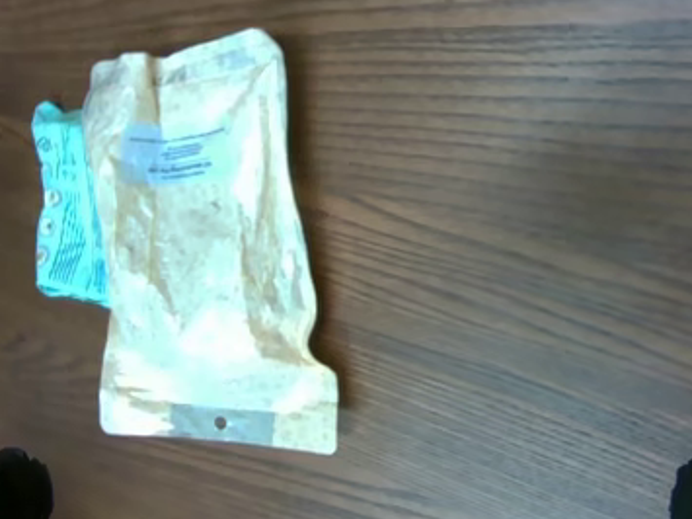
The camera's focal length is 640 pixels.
Question: Horizontally speaking, is the teal packet near (67, 217) between the beige pouch and the right edge of the image?
a. yes b. no
Answer: b

Question: Placing cropped thumbnails of the beige pouch and the teal packet near (67, 217) side by side in their original left-to-right order, which would be at the right end, the beige pouch or the teal packet near (67, 217)?
a. the beige pouch b. the teal packet
Answer: a

